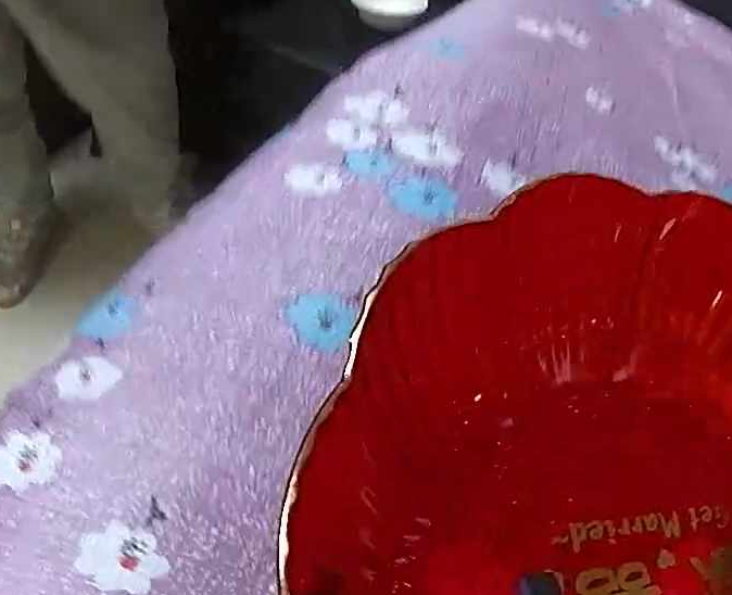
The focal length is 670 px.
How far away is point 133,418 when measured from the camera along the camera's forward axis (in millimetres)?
165

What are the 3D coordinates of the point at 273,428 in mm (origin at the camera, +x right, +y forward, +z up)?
(-25, 171, -34)

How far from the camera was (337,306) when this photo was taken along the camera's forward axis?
0.205 m

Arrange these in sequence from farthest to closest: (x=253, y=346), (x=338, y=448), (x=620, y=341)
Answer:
(x=253, y=346) > (x=620, y=341) > (x=338, y=448)

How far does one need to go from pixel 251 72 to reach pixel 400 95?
864 millimetres

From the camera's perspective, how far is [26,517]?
5.56 inches

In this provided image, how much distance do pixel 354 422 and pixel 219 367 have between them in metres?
0.073

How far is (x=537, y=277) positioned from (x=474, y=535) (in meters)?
0.062

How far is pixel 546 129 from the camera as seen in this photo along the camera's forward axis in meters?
0.314

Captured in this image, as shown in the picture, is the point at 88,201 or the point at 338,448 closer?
the point at 338,448

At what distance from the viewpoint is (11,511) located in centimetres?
14.2

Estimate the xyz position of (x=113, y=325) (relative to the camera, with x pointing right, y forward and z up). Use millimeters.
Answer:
(-74, 187, -6)

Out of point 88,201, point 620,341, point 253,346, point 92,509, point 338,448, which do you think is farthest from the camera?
point 88,201

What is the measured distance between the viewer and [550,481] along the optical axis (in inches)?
6.01

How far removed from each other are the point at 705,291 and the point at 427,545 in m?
0.104

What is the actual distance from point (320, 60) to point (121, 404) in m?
0.943

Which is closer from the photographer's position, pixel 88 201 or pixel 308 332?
pixel 308 332

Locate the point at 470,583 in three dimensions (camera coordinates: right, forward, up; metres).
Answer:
(0.022, 0.131, -0.060)

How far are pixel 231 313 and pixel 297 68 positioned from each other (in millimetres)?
927

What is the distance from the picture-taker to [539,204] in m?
0.155

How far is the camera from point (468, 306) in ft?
0.482

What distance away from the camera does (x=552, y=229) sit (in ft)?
0.514

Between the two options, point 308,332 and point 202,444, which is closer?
point 202,444
